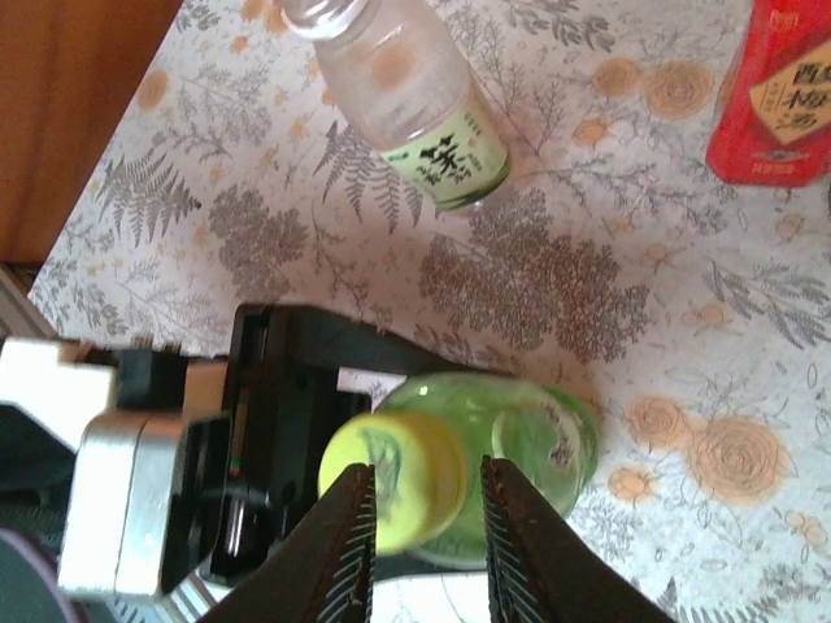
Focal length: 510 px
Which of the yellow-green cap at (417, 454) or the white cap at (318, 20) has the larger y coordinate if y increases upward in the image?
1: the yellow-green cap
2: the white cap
2
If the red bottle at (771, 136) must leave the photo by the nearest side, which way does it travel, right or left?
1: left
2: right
2
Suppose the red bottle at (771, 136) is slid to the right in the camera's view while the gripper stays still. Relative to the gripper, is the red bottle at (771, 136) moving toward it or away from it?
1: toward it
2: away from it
2
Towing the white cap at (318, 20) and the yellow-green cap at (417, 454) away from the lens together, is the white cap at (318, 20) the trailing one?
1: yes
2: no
2
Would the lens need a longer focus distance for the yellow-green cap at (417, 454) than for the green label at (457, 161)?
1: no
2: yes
1
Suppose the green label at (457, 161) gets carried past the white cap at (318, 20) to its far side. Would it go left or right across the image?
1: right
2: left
2
